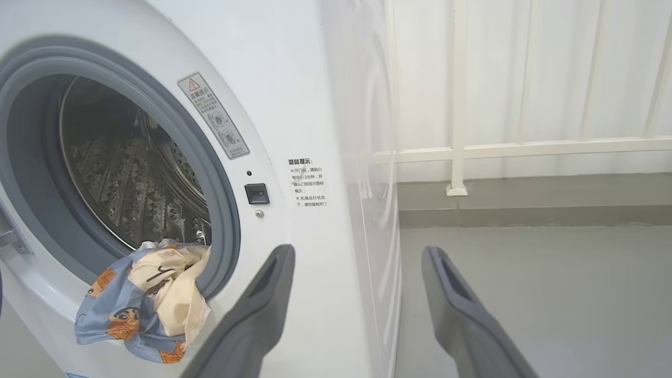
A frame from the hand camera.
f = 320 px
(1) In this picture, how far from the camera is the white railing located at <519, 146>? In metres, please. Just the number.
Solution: 1.009
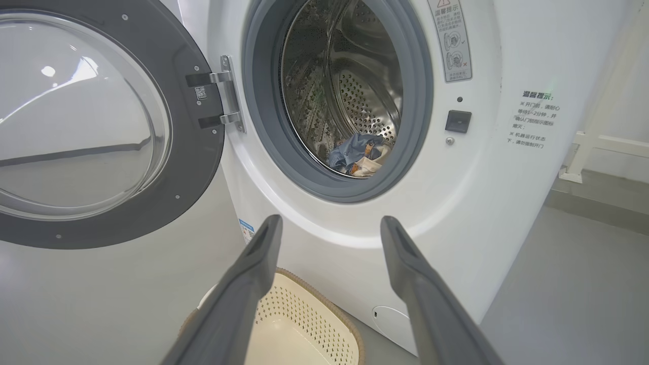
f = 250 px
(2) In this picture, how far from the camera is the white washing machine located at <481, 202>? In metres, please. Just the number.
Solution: 0.266
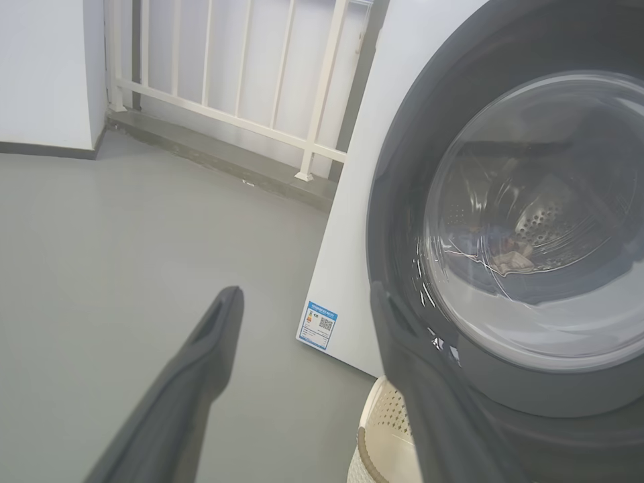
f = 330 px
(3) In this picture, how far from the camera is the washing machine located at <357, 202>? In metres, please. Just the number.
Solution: 0.550
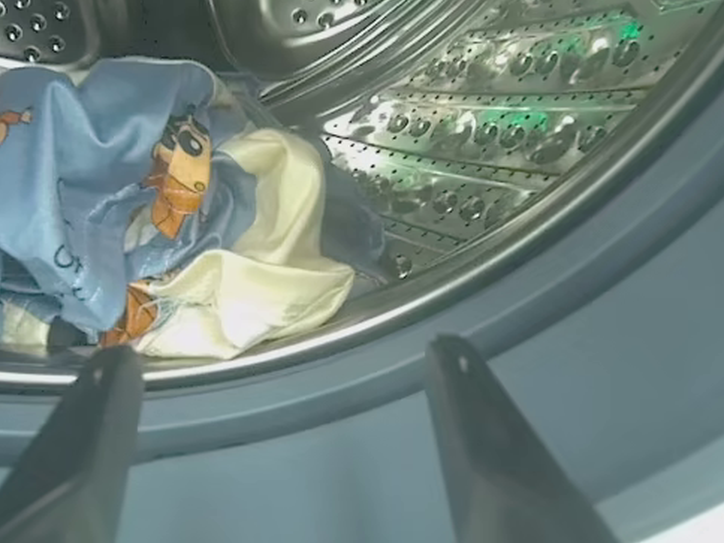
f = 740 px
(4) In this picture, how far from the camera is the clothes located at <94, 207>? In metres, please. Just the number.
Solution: 0.212
